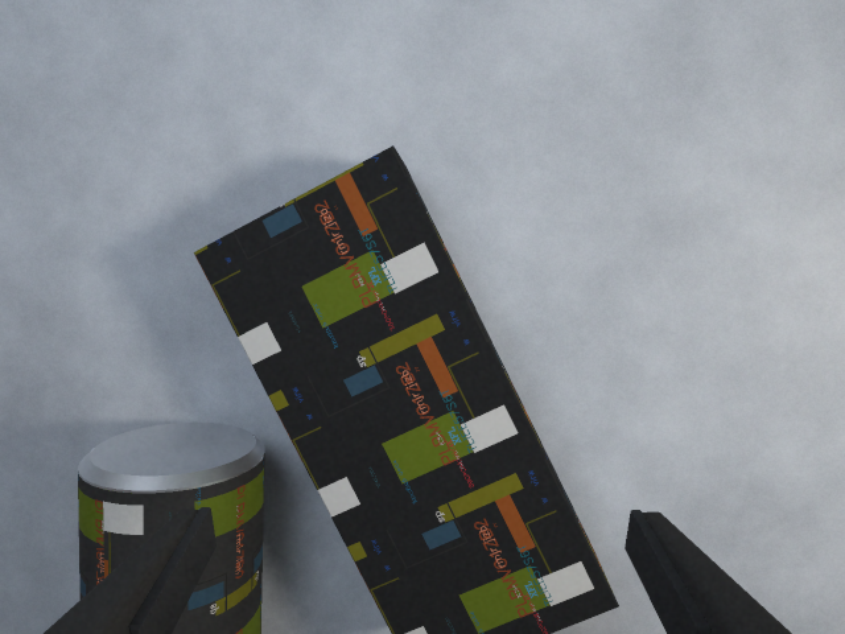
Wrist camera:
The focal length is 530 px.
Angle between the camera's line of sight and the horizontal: 83 degrees
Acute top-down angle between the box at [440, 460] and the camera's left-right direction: 64 degrees
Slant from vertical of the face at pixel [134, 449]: 0 degrees
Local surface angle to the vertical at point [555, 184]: 90 degrees
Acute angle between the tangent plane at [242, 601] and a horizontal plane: 73 degrees
